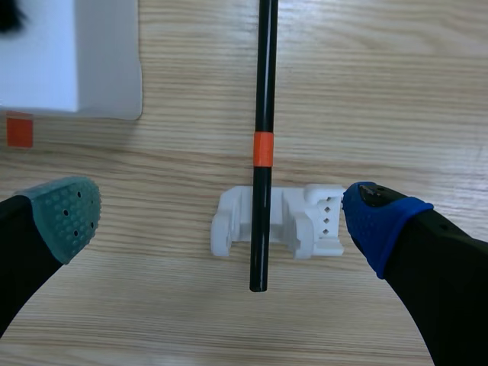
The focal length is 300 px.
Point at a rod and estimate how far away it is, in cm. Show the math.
Pixel: (256, 234)
Edges: (253, 145), (273, 146)
Span in pixels = √((273 − 253)² + (146 − 145)²) = 20 px
Physical span ≈ 1.2 cm
Distance from the camera = focal length × physical span ÷ span in pixels = 300 × 1.2 ÷ 20 = 18.0 cm
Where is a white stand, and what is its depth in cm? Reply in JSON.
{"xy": [306, 213], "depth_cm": 18.8}
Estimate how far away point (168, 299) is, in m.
0.237
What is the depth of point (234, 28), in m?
0.202
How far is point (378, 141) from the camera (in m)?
0.213
